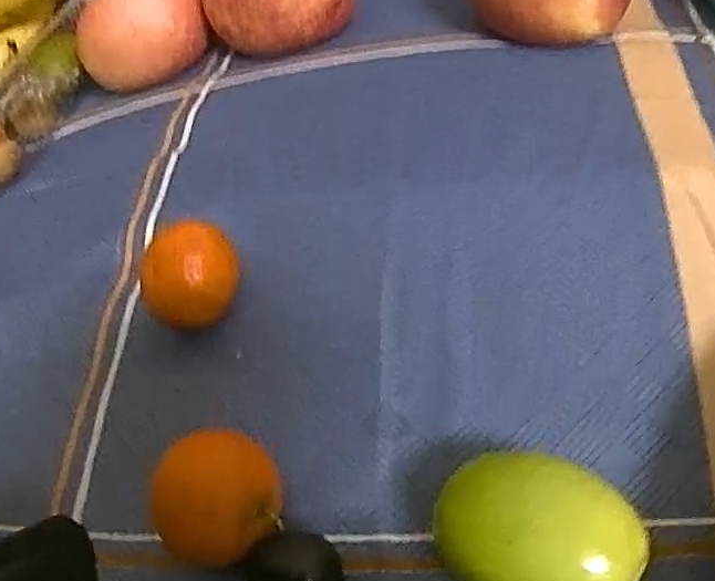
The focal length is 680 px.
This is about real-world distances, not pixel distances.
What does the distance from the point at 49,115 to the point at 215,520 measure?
283 mm

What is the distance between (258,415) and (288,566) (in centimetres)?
6.0

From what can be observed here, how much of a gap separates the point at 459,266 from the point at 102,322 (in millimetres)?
135

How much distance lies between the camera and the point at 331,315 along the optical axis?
8.57 inches

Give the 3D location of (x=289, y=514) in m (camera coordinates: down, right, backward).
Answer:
(0.061, -0.020, -0.181)

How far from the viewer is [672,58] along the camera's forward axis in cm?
26.4

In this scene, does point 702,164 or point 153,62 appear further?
point 153,62

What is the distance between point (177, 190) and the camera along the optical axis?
28.0 cm

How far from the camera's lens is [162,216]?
10.76 inches

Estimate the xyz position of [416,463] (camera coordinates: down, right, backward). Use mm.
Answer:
(47, 16, -180)

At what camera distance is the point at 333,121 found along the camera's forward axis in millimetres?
281

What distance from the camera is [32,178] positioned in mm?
330

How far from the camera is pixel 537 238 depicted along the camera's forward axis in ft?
0.70

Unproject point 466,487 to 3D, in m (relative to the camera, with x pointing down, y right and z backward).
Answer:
(0.044, 0.024, -0.145)

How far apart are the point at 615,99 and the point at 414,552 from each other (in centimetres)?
19.2

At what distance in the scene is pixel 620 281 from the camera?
19.7 cm

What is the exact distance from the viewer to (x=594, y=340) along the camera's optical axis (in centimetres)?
18.8

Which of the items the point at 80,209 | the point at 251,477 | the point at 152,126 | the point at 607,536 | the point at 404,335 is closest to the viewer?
the point at 607,536

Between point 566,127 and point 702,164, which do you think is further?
point 566,127

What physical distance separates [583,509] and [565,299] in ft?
0.27

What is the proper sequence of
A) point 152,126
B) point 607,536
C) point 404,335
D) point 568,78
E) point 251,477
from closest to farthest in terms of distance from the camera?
point 607,536, point 251,477, point 404,335, point 568,78, point 152,126

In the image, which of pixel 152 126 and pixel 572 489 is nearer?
pixel 572 489

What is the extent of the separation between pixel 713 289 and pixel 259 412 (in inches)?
5.67
